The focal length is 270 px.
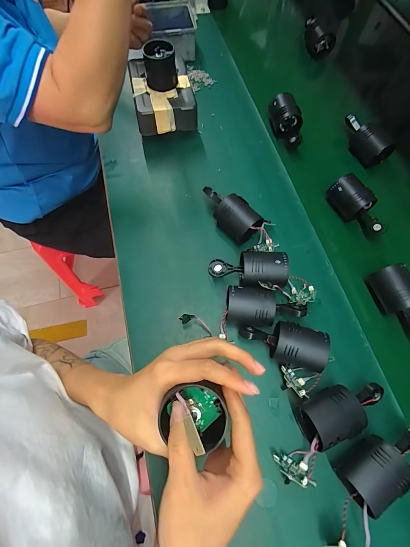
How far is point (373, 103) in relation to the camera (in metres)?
0.931

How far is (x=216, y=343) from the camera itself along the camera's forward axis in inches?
9.22

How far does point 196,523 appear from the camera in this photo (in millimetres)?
181

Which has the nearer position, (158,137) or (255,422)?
(255,422)

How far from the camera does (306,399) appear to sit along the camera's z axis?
0.348 meters

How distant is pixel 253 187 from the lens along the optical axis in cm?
51.1

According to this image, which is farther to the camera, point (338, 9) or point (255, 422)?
point (338, 9)

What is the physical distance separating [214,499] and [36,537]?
0.416ft

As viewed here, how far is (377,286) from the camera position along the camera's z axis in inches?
16.49

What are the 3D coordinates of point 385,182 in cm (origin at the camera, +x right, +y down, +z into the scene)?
(39.1, -19.7, 57.8)

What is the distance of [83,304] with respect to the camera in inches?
46.89

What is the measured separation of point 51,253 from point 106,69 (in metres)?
0.616

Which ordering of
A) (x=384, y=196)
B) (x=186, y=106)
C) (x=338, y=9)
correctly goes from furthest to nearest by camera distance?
(x=338, y=9), (x=384, y=196), (x=186, y=106)

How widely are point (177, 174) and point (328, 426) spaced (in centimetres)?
47.0

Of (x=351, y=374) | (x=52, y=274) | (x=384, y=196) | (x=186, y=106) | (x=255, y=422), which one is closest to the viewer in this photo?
(x=255, y=422)

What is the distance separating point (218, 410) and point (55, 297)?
3.919 feet

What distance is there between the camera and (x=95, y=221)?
61.9 cm

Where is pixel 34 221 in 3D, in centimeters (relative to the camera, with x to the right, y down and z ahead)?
(-40.4, -12.3, 63.4)

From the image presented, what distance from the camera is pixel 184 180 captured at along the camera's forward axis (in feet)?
1.699

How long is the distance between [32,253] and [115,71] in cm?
120.0

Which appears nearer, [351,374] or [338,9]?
[351,374]

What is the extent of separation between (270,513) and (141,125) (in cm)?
62.6

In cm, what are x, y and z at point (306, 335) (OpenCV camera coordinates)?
(13.3, 8.2, 35.1)
